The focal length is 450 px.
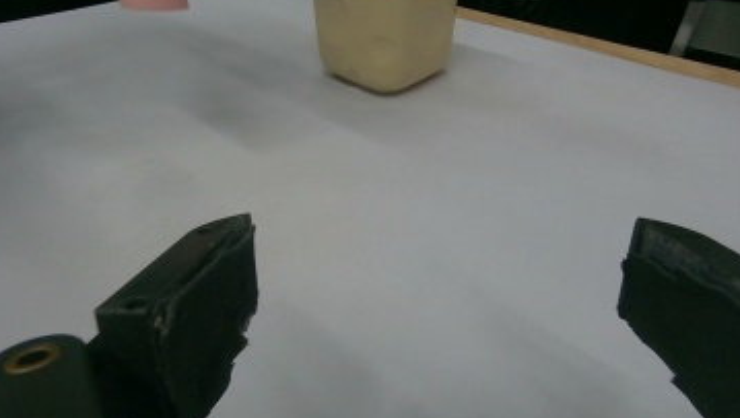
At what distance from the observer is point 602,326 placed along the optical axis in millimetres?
168

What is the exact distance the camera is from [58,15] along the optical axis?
48.5cm

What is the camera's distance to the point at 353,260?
201 millimetres

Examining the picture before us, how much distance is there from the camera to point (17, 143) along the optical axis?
0.944 ft

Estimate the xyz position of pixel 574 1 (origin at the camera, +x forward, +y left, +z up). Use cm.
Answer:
(162.2, -75.6, 77.1)

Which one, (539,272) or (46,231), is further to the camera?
(46,231)

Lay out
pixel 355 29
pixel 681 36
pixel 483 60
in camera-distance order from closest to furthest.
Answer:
pixel 355 29 < pixel 483 60 < pixel 681 36

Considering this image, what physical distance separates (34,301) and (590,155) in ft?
0.941

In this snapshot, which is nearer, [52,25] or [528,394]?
[528,394]

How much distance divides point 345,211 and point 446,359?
3.70 inches

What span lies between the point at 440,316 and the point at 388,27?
0.643ft

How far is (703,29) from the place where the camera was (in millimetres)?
1352

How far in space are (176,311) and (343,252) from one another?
0.140 m

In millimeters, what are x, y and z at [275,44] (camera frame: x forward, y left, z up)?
(410, 85, 148)

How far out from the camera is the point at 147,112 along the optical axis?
12.42 inches

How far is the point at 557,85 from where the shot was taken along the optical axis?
335 millimetres

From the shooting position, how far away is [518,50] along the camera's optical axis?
15.37 inches

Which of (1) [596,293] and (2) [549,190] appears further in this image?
(2) [549,190]

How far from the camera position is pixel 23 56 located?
0.399m

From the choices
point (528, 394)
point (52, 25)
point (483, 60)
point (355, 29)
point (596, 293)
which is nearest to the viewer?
point (528, 394)

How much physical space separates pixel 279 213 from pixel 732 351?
19.3cm

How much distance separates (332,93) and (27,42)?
0.308 metres

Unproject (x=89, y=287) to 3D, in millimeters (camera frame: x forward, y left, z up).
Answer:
(194, 118, -33)
